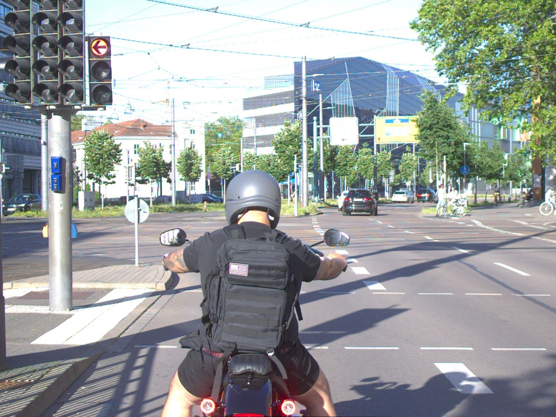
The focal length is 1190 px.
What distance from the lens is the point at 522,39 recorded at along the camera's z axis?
201 ft

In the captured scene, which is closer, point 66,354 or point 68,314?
point 66,354

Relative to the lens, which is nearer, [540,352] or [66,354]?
[66,354]

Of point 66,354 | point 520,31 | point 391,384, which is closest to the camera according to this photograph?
point 391,384

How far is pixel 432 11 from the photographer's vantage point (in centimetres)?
6918

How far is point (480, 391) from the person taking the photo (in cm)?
902

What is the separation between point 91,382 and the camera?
9.24 m

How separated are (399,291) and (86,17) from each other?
6.57 metres

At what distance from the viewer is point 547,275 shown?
20880 mm

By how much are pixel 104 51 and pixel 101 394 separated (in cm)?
599

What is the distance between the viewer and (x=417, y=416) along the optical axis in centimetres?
803

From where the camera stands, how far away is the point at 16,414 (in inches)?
292

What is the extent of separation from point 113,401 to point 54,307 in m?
6.25

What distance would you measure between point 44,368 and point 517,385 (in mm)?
3674

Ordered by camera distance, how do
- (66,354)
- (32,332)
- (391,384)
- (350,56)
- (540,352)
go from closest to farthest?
(391,384) < (66,354) < (540,352) < (32,332) < (350,56)

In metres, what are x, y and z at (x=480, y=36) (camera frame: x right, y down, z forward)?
(11.85, -10.00, 69.59)

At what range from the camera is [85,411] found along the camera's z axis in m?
8.09

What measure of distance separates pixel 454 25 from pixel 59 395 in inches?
2316

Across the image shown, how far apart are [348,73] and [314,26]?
44.6 ft

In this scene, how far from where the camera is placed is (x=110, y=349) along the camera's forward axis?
36.4 ft

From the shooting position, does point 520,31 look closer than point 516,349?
No

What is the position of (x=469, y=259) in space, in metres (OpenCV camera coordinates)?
(4.00, 1.05, 24.81)

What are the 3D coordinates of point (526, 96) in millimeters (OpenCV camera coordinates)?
(13561, -6063, 64715)
